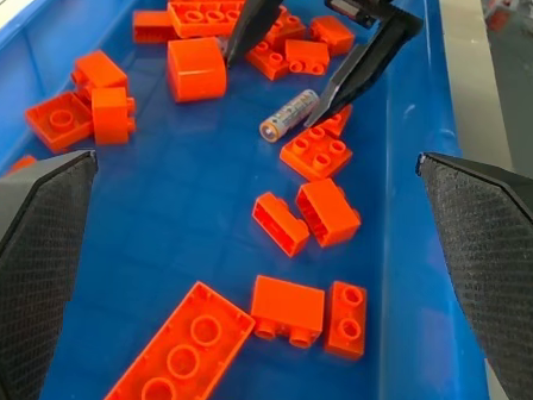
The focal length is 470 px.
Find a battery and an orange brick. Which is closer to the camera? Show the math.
Battery: at (295, 111), depth ≈ 27.7 cm
Orange brick: at (288, 308), depth ≈ 19.1 cm
Depths: 19.1 < 27.7
Closer to the camera: orange brick
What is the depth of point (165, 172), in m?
0.251
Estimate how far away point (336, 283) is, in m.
0.208
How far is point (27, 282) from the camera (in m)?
0.067
